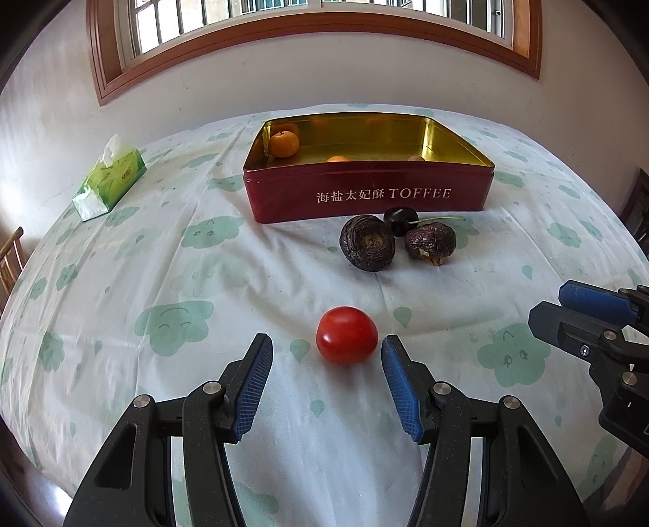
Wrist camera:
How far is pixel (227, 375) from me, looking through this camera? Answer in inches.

The depth of pixel (227, 375) is 3 in.

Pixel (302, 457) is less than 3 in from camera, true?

No.

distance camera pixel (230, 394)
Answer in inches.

Relative to the camera, pixel (230, 394) sits at a depth of 3 in.

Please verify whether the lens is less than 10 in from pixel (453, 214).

Yes.

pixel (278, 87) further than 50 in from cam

No.

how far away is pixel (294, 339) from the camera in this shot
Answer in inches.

The camera is separated from pixel (294, 339) by 6 in.

